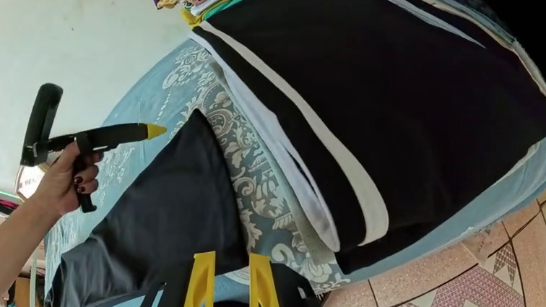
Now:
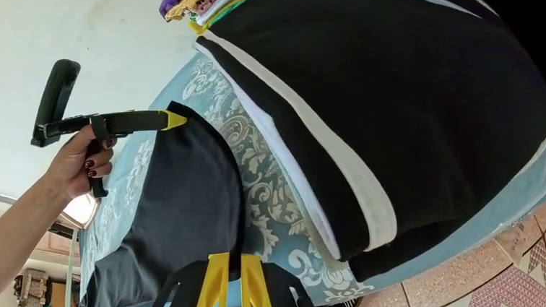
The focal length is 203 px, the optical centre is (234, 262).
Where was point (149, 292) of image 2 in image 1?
[122, 285]
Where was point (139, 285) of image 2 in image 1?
[110, 278]
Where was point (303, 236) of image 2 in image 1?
[287, 230]
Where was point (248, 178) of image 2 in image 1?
[232, 172]
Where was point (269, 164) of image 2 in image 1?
[252, 159]
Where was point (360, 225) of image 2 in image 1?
[360, 221]
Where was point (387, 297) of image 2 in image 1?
[354, 291]
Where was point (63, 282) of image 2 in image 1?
[27, 276]
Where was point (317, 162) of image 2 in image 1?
[321, 162]
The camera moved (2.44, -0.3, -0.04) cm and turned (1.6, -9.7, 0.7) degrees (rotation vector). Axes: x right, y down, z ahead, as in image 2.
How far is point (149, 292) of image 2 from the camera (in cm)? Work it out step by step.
In image 1: (122, 285)
Lens distortion: too large to triangulate
Depth by eye ≈ 47.7 cm
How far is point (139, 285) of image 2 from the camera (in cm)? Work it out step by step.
In image 1: (110, 278)
Lens distortion: too large to triangulate
Depth by eye ≈ 53.6 cm
